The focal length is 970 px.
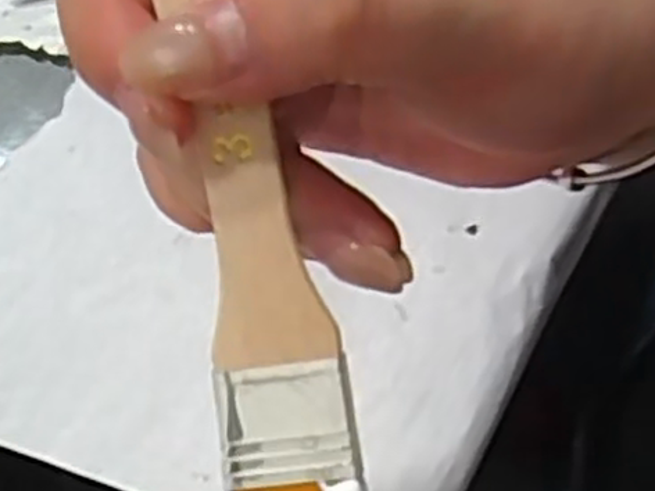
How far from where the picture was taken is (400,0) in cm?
14.4

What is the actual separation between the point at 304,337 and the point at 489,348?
25.8cm

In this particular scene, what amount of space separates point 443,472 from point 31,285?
0.598 ft

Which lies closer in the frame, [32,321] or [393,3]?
[393,3]

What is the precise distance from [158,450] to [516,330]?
0.15 m

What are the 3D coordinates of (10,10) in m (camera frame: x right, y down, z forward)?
(-0.157, -0.116, 0.462)

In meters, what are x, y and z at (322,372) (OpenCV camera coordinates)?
(-0.001, 0.020, 0.155)

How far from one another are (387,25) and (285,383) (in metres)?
0.06

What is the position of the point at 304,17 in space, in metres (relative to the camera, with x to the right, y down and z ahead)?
(-0.004, -0.033, 0.140)

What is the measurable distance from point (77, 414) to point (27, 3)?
21.1cm

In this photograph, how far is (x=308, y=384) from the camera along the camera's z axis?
0.15 meters

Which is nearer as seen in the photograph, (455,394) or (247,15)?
(247,15)

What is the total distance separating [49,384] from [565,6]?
28.1 centimetres

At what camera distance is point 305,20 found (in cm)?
14.0

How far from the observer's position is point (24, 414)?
14.95 inches

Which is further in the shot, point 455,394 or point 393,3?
point 455,394

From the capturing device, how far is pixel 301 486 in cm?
15.6

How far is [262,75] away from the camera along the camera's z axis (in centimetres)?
14.7

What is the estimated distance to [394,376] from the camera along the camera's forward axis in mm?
397

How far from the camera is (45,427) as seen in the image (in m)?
0.38

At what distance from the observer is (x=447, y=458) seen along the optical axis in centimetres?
38.4
